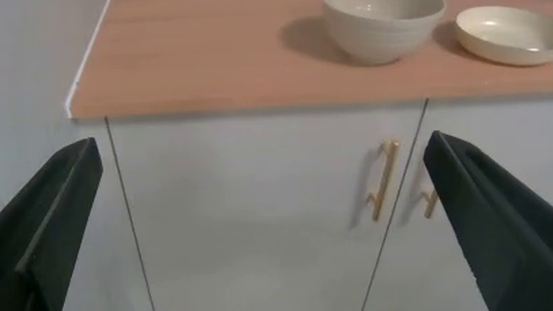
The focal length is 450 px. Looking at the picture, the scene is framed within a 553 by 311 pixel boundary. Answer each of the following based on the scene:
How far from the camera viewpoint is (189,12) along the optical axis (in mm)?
697

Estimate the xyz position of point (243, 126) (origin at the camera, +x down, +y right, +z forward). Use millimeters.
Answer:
(-35, -41, 540)

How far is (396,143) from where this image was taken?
0.59 meters

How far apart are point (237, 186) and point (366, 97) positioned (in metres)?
0.21

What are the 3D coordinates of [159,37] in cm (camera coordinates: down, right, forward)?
(-16.7, -16.5, 61.6)

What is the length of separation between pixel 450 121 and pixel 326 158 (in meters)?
0.16

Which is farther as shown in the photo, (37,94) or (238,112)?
(238,112)

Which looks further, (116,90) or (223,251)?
(223,251)

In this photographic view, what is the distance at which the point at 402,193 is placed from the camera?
0.68 meters

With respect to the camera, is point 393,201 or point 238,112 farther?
point 393,201

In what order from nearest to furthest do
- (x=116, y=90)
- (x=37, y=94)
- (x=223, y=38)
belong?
1. (x=37, y=94)
2. (x=116, y=90)
3. (x=223, y=38)

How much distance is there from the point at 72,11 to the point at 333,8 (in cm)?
30.4

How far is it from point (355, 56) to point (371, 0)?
0.10m

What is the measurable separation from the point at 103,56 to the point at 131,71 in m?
0.06

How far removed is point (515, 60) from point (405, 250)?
0.35 metres

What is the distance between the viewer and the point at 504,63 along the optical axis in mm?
580

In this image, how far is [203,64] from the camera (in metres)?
0.55

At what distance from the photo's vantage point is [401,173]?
646 millimetres

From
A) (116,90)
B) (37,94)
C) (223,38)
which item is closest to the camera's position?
(37,94)

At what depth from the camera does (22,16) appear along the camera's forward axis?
1.203ft

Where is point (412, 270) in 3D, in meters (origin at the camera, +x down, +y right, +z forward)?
(0.209, 0.244, 0.822)

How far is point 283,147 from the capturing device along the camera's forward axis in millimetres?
574

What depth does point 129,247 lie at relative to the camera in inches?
26.14
